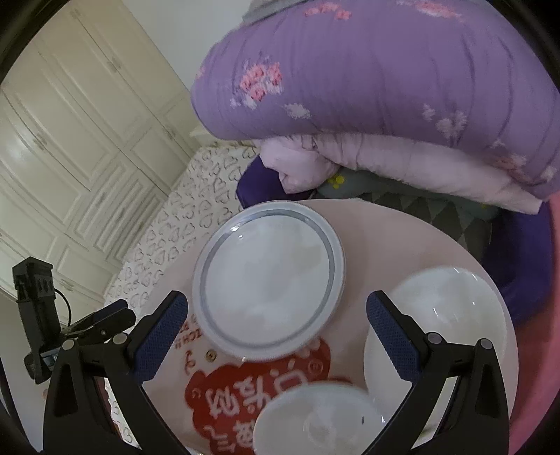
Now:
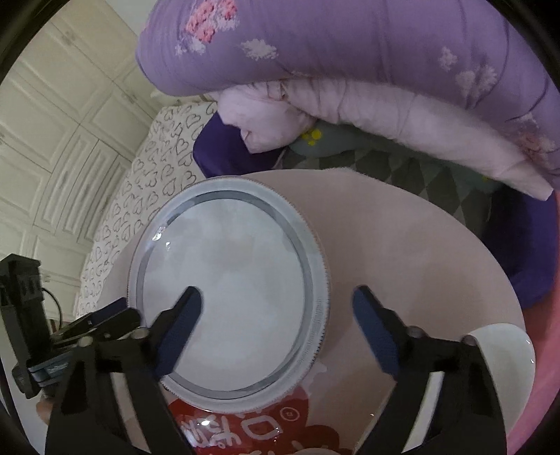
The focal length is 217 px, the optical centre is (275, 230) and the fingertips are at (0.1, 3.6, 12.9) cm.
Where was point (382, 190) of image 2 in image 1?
[390, 215]
